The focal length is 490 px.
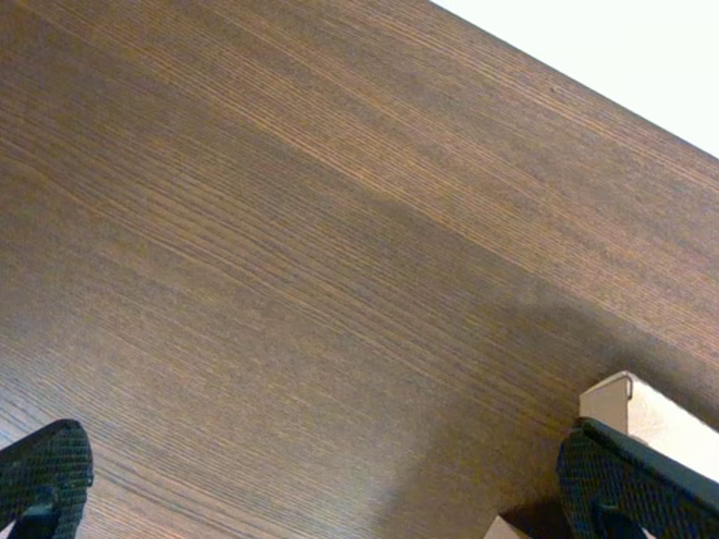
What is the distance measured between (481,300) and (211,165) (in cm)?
22.2

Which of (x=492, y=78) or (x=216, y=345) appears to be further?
(x=492, y=78)

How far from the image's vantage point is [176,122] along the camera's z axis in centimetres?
34.5

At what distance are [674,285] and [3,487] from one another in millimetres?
439

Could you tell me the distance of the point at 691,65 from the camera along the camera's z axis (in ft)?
1.298

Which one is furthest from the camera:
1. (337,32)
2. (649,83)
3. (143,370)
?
(649,83)

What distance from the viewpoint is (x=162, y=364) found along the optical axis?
0.336 metres

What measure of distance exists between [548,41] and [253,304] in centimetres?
30.3

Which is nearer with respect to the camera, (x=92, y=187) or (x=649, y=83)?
(x=92, y=187)

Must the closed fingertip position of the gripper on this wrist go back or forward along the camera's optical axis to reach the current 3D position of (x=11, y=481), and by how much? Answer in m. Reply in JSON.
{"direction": "back", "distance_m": 0.025}

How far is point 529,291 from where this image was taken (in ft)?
1.226

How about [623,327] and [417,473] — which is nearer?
[417,473]

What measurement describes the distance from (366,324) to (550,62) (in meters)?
0.248

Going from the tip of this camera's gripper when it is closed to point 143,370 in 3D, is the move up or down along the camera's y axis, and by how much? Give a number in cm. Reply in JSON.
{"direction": "down", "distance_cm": 3.7}

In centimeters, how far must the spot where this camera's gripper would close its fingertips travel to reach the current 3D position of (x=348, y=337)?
26.0

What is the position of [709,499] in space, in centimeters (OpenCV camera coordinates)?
(4.5, 3.0, 6.4)

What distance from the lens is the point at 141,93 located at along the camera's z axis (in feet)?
1.124

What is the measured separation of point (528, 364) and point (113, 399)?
0.991 ft

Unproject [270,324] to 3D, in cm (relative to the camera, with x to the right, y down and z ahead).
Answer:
(-6.4, 3.9, 34.7)

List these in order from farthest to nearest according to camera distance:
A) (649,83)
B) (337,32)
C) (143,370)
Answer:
(649,83)
(337,32)
(143,370)

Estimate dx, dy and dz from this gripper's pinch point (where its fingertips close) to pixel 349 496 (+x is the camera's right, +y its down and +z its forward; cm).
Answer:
(-0.1, 13.0, 25.4)

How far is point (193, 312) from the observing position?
34.1 centimetres

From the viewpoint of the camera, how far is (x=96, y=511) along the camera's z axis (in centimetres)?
32.6

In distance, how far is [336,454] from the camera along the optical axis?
349mm

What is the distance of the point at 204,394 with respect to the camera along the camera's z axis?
33.9cm

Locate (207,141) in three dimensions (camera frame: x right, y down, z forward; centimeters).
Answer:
(-11.0, -9.3, 34.7)

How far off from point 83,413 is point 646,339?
0.420 metres
